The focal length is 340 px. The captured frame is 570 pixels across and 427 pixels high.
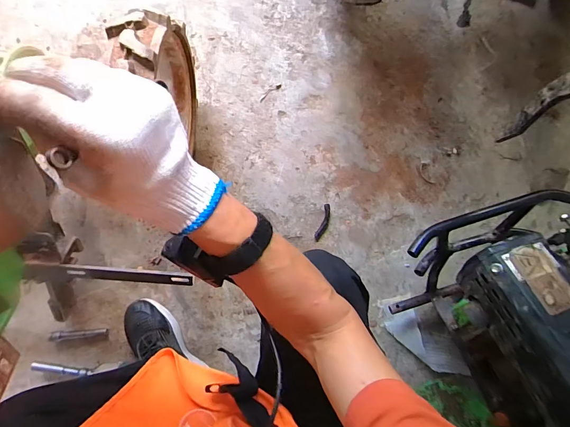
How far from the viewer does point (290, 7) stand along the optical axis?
0.875m

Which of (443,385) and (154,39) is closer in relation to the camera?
(154,39)

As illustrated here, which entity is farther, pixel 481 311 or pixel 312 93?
pixel 312 93

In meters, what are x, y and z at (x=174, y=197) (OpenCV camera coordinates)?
(-0.089, -0.013, 0.278)

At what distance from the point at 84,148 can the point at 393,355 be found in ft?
3.170

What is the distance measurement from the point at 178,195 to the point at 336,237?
0.701 meters

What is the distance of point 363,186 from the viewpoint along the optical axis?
0.954m

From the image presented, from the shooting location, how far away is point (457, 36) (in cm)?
94.5

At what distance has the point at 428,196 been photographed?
1.005 m

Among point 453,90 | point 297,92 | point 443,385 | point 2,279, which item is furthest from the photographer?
point 453,90

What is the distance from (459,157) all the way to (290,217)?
0.555m

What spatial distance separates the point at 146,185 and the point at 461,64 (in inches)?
40.20

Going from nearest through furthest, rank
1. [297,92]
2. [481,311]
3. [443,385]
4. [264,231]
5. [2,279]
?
[264,231]
[481,311]
[2,279]
[443,385]
[297,92]

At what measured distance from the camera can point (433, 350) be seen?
0.918 m

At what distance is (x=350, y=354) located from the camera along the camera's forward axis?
34.3 centimetres

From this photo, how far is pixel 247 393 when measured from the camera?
525 mm

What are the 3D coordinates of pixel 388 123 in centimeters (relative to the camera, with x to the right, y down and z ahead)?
(28.9, -25.0, 95.4)

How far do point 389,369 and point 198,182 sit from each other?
0.887ft

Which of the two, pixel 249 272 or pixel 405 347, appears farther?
pixel 405 347

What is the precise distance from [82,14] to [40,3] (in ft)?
0.297

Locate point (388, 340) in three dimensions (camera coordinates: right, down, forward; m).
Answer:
(0.285, 0.351, 0.948)

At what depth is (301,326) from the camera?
38.7 centimetres

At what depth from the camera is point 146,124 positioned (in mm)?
232
